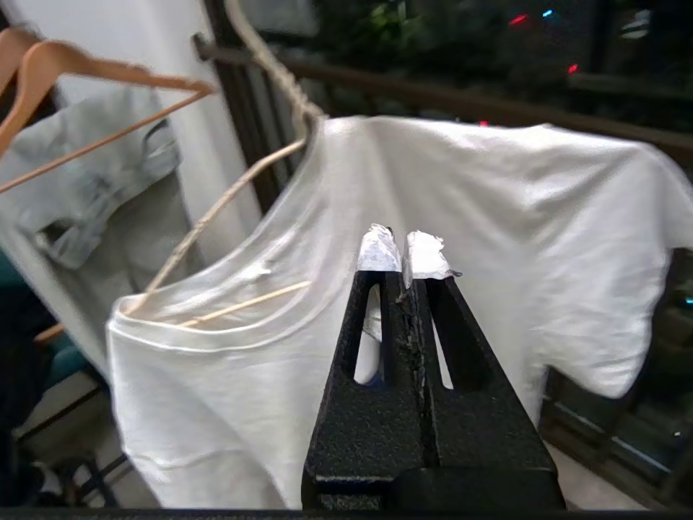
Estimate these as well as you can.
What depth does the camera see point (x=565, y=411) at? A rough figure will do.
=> Point (x=565, y=411) sits about 1029mm away.
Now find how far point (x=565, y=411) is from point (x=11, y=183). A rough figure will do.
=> ~1214mm
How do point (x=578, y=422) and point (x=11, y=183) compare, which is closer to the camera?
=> point (x=11, y=183)
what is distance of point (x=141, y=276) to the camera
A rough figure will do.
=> The depth is 1073mm.
